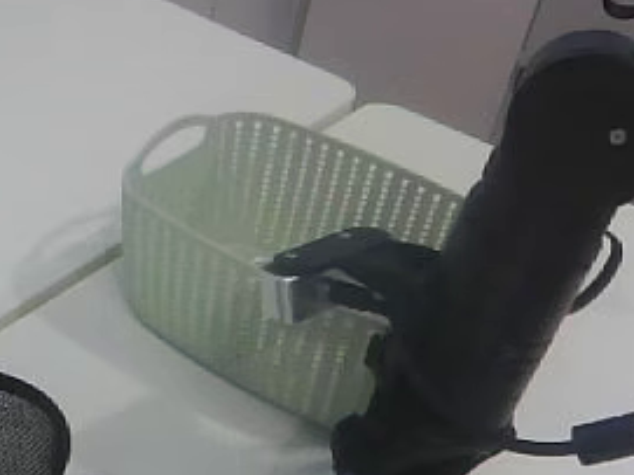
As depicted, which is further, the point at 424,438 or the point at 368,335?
the point at 368,335

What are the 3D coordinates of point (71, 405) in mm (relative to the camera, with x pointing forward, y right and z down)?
(618, -134, 92)

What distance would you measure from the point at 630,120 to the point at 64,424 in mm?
247

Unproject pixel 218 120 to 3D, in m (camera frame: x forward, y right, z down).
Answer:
(0.730, -0.062, -0.074)

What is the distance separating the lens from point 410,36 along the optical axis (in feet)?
7.081

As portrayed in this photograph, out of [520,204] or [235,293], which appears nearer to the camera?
[520,204]

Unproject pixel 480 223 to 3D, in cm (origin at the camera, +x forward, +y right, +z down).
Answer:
(47.2, 6.5, -0.6)

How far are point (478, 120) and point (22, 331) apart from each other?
160.1 cm

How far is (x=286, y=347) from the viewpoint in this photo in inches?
24.44

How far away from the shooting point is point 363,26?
219.8 centimetres

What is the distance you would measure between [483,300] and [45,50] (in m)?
0.600

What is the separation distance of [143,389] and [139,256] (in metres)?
0.077

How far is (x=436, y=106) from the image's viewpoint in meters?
2.200

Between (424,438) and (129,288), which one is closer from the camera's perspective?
(424,438)

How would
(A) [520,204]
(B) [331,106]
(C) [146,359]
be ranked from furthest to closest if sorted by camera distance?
(B) [331,106], (C) [146,359], (A) [520,204]

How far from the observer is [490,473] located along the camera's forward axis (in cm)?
64.6

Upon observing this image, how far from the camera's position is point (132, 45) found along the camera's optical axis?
100.6 cm

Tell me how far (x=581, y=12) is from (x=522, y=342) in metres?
1.598

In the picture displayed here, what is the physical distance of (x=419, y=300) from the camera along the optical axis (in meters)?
0.504

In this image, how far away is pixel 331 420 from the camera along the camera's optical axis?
63.3cm

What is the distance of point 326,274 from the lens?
534mm

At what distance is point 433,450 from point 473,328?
6.5 cm

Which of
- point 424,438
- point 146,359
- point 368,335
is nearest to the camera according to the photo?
point 424,438
